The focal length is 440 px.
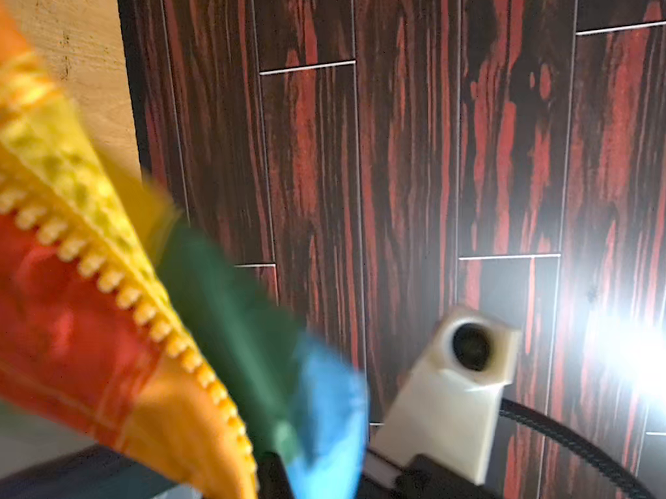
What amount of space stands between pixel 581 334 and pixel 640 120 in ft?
0.771

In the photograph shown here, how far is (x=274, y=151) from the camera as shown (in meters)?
0.532

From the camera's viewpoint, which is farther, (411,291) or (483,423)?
(411,291)

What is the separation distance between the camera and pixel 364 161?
0.538 m

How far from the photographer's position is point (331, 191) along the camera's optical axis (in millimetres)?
547

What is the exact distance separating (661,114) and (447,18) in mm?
239

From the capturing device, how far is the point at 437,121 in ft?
1.729

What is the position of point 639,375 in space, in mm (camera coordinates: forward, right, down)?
(622, 355, 139)

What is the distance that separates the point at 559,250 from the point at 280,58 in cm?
38.4

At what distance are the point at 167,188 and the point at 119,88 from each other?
142 millimetres

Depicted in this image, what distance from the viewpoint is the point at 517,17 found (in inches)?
19.75

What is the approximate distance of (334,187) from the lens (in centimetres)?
54.6

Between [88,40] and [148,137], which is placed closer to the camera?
[88,40]

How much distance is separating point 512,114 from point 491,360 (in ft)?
1.192

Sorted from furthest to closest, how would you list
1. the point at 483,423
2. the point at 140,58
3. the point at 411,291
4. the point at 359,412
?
1. the point at 411,291
2. the point at 140,58
3. the point at 483,423
4. the point at 359,412

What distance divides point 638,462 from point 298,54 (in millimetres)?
641

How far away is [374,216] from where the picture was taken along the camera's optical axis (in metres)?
0.556

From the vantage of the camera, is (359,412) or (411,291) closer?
(359,412)

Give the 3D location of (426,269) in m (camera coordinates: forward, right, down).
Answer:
(0.576, 0.108, 0.021)

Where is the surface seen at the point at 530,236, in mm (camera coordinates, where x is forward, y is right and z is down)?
(567, 220, -17)

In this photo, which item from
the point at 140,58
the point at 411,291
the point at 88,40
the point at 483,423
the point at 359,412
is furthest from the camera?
the point at 411,291

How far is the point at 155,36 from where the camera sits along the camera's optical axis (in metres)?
0.489

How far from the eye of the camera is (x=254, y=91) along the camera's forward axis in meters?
0.511
